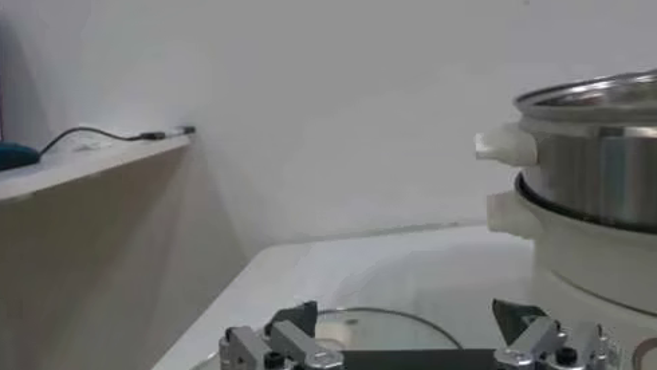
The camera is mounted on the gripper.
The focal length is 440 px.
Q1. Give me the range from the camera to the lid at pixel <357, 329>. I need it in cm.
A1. 45.7

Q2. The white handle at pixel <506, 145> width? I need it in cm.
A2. 4.5

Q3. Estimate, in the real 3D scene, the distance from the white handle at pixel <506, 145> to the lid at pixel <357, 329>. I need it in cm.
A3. 24.8

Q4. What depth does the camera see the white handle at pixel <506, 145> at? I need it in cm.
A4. 32.4

